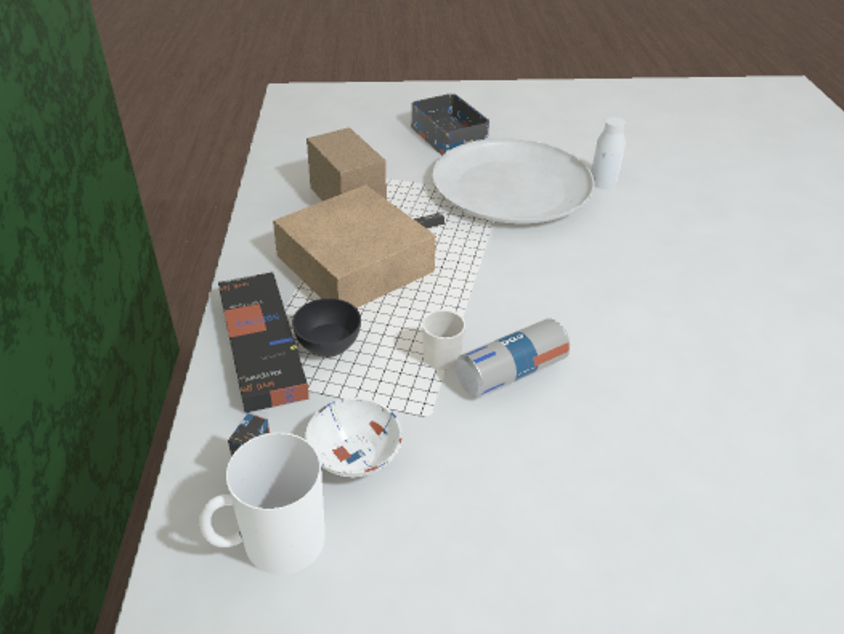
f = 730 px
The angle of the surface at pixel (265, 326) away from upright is 90°.
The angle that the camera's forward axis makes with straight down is 49°.
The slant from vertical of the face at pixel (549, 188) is 90°.
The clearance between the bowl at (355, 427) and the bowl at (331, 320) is 85 millimeters.
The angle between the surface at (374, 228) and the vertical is 90°.
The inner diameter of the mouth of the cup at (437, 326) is 47 millimeters.
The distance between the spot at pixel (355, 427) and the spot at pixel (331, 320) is 180 millimeters.
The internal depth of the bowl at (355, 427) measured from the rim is 32 millimeters.
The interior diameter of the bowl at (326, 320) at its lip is 81 millimeters.
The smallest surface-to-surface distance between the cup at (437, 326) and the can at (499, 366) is 14 millimeters.
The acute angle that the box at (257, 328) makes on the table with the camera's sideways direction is 71°.
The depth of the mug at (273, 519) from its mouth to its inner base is 104 millimeters.
